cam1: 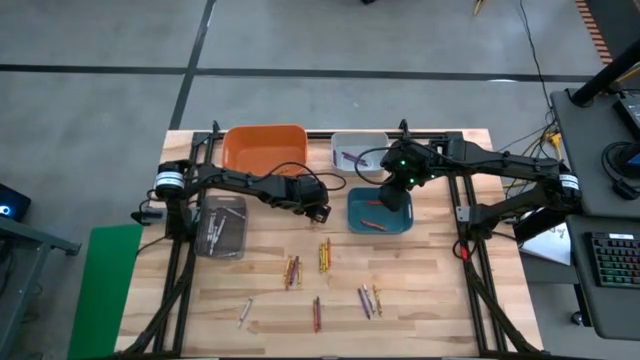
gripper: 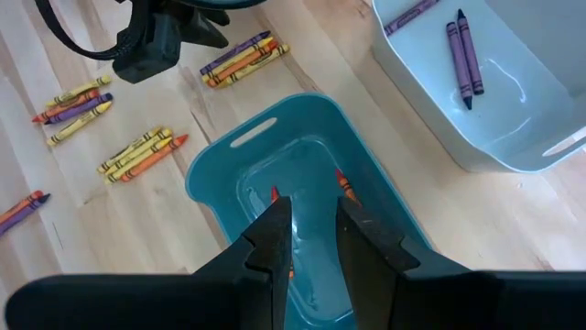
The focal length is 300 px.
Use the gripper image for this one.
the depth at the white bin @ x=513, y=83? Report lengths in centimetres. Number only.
28.8

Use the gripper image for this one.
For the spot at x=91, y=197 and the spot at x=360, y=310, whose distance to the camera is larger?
spot at x=91, y=197

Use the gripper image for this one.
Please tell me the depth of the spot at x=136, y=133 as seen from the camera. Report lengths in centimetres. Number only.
34.7

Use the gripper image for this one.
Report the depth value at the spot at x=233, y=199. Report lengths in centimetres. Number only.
30.5

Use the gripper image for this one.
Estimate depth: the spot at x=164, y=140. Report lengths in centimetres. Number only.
33.4

